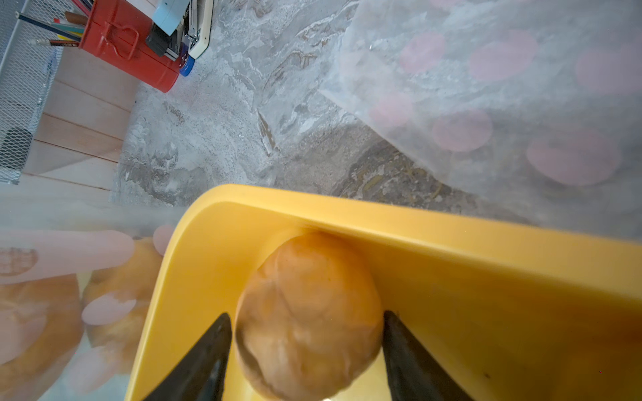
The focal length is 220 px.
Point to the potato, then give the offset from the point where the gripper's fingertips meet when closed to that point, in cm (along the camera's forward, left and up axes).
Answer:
[308,319], offset (-1.8, 0.0, 1.2)

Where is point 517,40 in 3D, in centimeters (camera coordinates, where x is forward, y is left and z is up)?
(10.7, -10.0, 7.0)

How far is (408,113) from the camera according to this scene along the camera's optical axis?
0.132 metres

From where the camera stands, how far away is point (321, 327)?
0.250 feet

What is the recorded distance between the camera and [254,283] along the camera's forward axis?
0.089m

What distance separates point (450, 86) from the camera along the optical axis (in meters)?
0.121

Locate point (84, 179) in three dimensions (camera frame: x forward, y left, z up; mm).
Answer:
(526, 524, 39)

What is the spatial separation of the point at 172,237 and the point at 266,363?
84 millimetres

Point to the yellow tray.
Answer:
(347, 215)

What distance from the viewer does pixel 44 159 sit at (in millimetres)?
476

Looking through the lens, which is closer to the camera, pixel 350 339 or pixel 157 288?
pixel 350 339

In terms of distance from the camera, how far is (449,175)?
11.3cm

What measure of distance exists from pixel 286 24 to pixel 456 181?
0.216m

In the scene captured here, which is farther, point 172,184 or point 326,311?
point 172,184

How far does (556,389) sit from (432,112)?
0.384 ft

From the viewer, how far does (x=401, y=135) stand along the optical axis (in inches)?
5.20

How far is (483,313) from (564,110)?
85 mm

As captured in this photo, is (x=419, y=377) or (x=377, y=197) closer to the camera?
(x=419, y=377)

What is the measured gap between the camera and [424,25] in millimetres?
136
